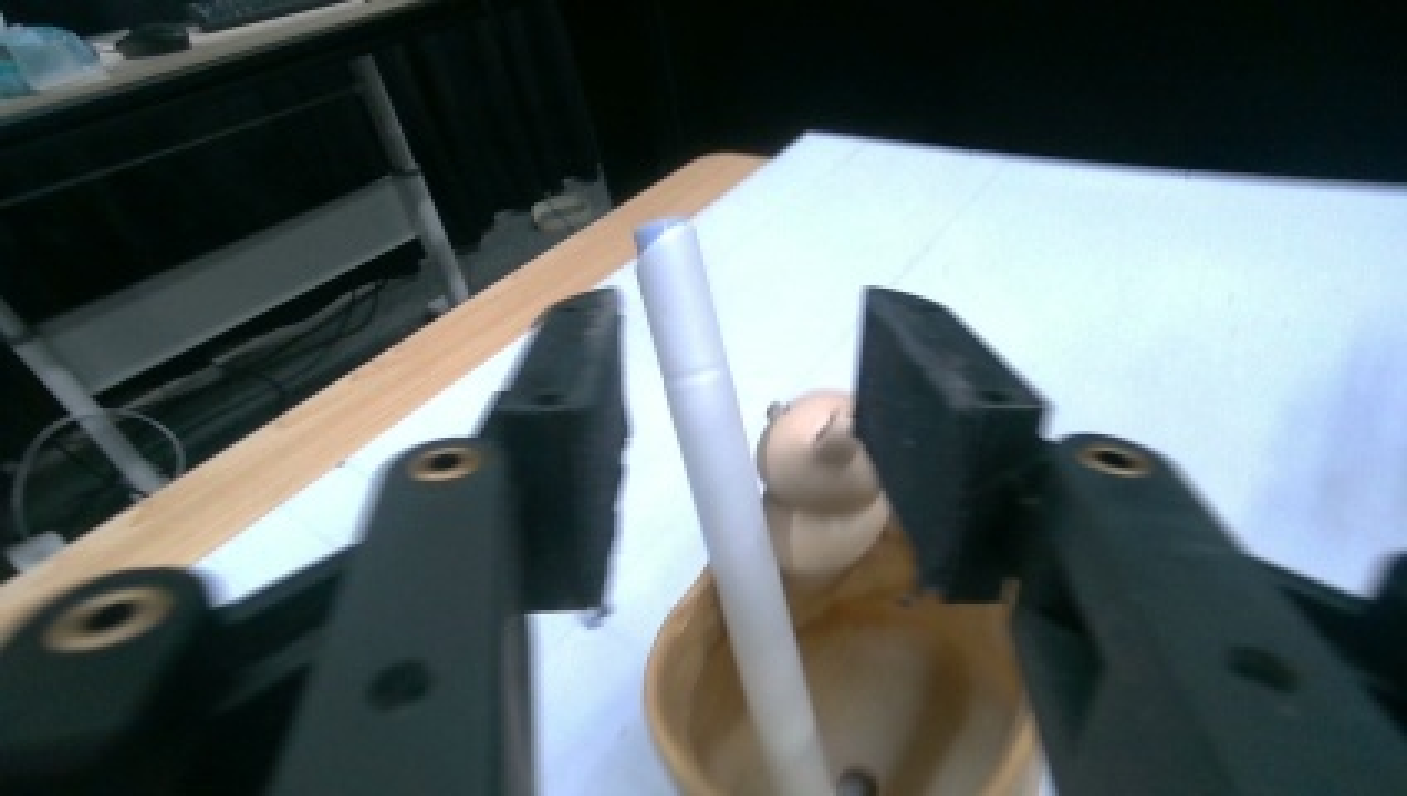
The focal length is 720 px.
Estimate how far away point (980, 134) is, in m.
0.94
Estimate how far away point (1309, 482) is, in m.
0.23
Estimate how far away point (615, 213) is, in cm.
51.6
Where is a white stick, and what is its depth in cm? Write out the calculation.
Location: (671, 273)
Endpoints: (701, 516), (759, 502)
Span in the image = √((759 - 701)² + (516 - 502)²) = 60 px
Physical span ≈ 1.1 cm
Distance from the camera = focal length · physical span / span in the image = 720 · 1.1 / 60 = 13.2 cm
